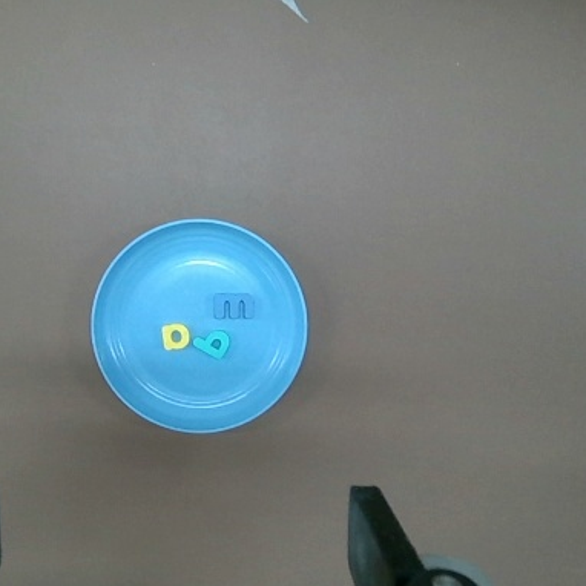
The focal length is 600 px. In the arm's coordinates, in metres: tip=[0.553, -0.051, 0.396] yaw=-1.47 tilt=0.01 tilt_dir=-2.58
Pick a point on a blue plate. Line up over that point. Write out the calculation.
Blue plate: at (200, 310)
Spot straight below the gripper: (200, 299)
Offset right in the picture ≈ -0.001 m
Offset up in the picture ≈ -0.011 m
Picture right, in the arm's axes = (cos(yaw), sin(yaw)) = (cos(-1.47), sin(-1.47)) = (0.101, -0.995)
Picture up, in the arm's axes = (-sin(yaw), cos(yaw)) = (0.995, 0.101)
Move = offset right × picture right + offset up × picture up = -0.001 × (0.101, -0.995) + (-0.011) × (0.995, 0.101) = (-0.011, 0.000) m
New position = tip + move = (0.553, -0.051) + (-0.011, 0.000) = (0.542, -0.051) m
Length of the move = √((-0.011)² + 0.000²) = 0.011 m
Lined up to begin with (within 0.02 m)? 0.011 < 0.02, so yes
